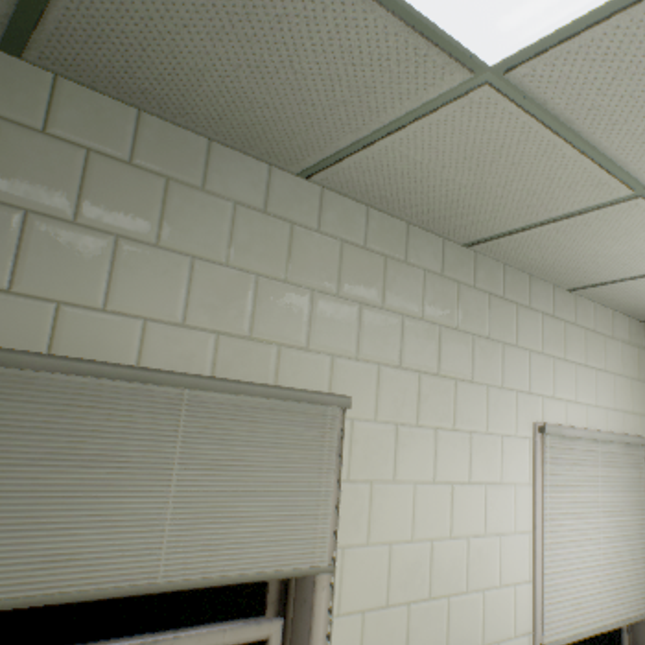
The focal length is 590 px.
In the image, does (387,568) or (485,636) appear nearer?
(387,568)

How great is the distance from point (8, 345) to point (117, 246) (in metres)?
0.43

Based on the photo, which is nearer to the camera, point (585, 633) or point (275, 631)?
point (275, 631)

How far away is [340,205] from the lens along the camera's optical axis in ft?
8.44

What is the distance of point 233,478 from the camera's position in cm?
208

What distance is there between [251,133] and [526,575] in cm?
253

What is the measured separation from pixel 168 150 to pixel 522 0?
50.8 inches

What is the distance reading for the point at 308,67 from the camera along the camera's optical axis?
1736 mm

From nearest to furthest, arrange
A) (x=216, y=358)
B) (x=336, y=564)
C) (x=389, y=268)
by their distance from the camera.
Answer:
(x=216, y=358) → (x=336, y=564) → (x=389, y=268)

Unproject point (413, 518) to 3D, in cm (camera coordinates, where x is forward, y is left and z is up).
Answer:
(258, -42, -87)

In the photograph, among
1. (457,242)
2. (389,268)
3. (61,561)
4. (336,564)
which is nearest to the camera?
(61,561)

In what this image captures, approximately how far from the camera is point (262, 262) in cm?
231

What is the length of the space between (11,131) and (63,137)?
0.13m

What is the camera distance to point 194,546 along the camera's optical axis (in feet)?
6.50

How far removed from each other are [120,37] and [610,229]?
2092mm

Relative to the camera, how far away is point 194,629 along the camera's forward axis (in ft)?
7.06

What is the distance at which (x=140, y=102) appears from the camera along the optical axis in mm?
2044

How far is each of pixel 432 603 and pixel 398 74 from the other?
217 centimetres

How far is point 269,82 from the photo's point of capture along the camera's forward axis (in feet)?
6.01

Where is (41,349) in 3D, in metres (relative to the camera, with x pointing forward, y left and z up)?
(1.86, 0.79, -0.08)

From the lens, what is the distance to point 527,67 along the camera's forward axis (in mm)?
1587

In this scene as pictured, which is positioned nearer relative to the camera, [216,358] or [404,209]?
[216,358]

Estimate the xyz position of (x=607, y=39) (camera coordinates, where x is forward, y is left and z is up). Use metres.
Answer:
(1.44, -0.75, 0.74)
